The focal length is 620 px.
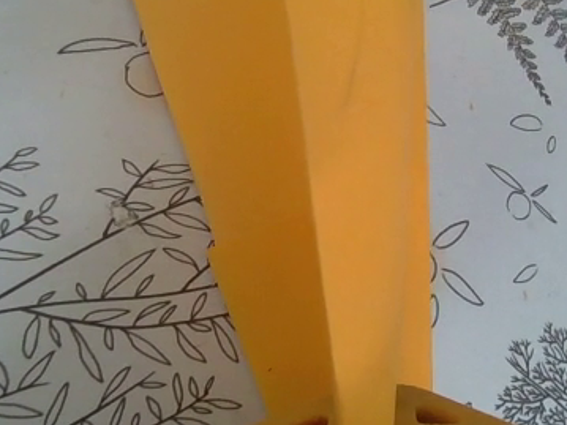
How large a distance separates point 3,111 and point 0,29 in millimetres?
14

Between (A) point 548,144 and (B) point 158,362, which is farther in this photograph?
(A) point 548,144

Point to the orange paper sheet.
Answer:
(304, 95)

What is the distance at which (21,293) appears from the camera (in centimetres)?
9.2

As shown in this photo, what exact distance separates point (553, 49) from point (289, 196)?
0.089 meters

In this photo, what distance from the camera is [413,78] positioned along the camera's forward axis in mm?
122

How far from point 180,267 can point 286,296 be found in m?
0.017

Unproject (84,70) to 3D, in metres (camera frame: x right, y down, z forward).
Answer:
(-0.032, -0.023, 0.103)

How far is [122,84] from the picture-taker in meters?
0.105

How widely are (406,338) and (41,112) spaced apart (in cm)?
6.9

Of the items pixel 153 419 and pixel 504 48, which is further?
pixel 504 48

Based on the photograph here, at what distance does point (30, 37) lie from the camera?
101 millimetres

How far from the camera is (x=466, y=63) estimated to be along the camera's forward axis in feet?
0.443

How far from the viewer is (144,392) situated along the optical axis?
0.095m

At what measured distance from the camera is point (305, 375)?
100 mm

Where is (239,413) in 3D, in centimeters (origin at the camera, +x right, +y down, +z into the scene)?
(-0.7, 3.1, 9.9)

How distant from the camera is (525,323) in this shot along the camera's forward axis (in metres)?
0.123

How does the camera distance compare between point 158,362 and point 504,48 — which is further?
point 504,48
